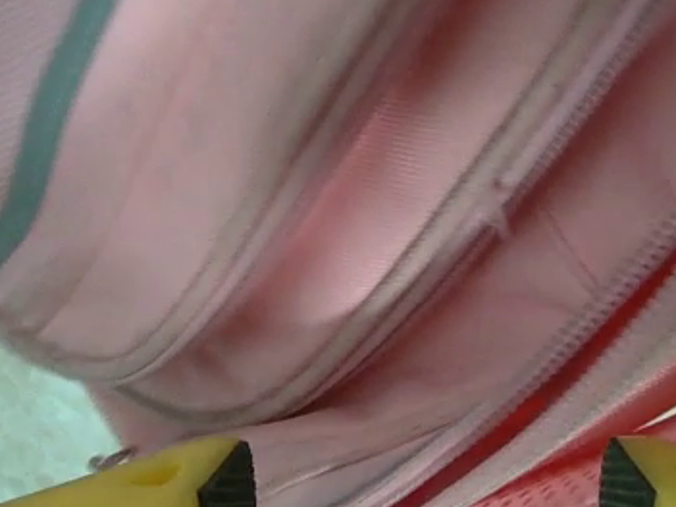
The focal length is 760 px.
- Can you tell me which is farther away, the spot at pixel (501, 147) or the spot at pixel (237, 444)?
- the spot at pixel (501, 147)
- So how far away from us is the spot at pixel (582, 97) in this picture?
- 108 mm
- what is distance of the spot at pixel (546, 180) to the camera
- 119 mm
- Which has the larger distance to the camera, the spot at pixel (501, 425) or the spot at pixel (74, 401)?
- the spot at pixel (74, 401)
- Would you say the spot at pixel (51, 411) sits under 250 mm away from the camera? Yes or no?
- no
